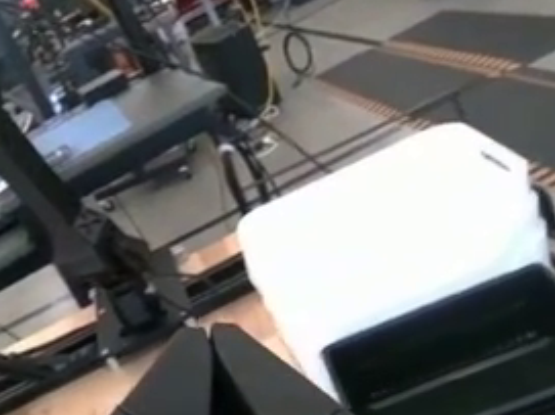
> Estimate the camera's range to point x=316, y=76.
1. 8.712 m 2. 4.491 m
2. 4.491 m
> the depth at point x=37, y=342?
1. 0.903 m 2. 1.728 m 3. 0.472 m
1. 0.903 m
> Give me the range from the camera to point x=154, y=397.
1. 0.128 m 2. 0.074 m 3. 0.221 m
2. 0.074 m
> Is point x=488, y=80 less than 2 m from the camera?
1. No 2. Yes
1. No
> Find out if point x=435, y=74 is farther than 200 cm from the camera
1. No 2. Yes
2. Yes
